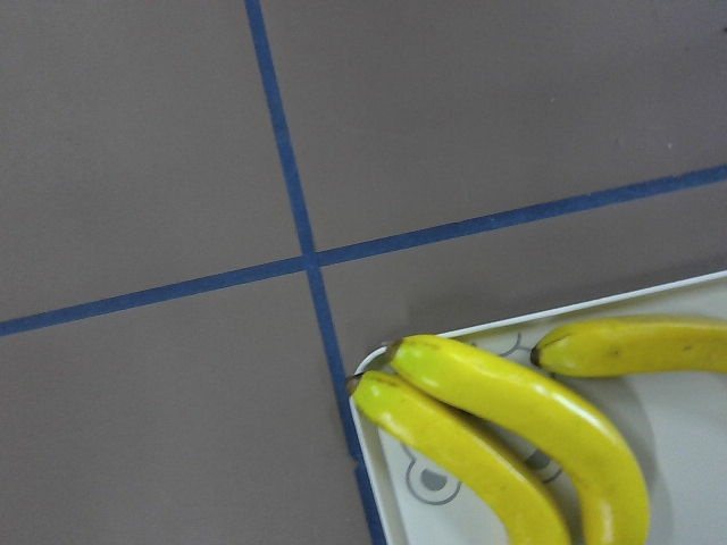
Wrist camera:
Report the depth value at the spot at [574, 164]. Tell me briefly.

332 millimeters or so.

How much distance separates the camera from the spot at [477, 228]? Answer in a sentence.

It's 339 millimeters away.

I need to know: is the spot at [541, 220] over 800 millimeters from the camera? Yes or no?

No.

